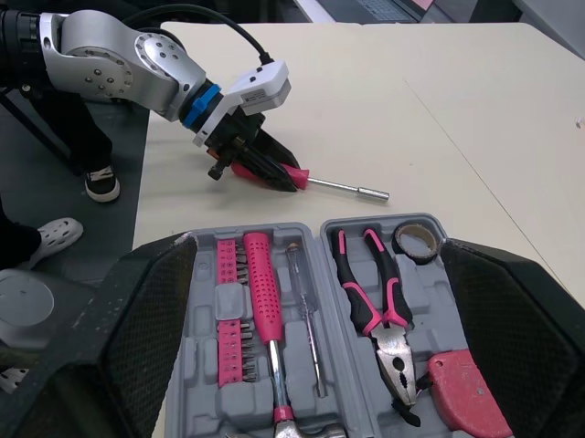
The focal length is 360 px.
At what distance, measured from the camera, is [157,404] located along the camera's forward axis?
0.074 meters

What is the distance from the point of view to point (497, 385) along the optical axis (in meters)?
0.076

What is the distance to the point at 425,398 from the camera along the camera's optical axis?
0.249m

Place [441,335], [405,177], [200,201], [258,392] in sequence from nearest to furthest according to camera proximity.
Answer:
1. [258,392]
2. [441,335]
3. [200,201]
4. [405,177]

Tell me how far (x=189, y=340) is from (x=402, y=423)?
0.158 m

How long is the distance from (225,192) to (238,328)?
0.532 ft

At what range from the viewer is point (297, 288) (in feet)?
0.972

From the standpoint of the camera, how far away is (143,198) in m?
0.370

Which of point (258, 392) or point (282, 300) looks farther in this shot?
point (282, 300)

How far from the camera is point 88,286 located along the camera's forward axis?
16.67 inches

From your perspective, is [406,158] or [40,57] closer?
[40,57]

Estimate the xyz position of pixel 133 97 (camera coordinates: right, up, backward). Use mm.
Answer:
(-149, 117, -331)

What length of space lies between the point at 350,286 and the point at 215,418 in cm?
13.8

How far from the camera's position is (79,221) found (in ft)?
3.989

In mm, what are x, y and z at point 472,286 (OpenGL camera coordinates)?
(43, -15, -85)

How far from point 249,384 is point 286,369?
0.091 ft

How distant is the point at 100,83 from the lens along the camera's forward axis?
0.312m

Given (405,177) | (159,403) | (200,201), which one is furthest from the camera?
(405,177)

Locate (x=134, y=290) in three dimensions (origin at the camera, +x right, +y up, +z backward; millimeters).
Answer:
(-29, -12, -64)

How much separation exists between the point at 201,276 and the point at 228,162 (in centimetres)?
11.8

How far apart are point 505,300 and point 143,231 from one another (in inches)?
13.00

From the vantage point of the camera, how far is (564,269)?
34.3cm
